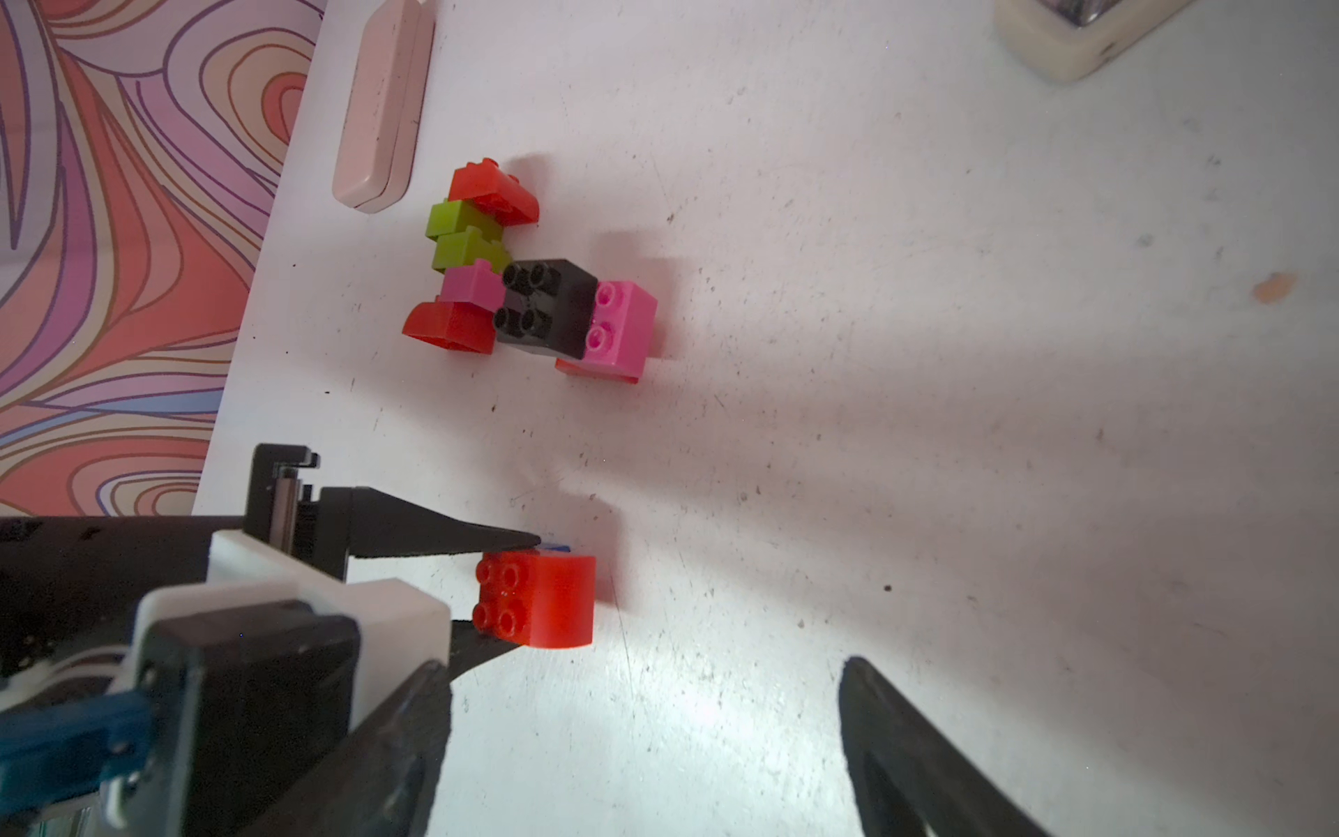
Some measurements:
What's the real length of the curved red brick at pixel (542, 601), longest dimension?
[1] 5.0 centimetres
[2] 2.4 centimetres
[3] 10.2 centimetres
1
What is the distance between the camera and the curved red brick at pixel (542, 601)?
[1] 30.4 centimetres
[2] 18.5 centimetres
2
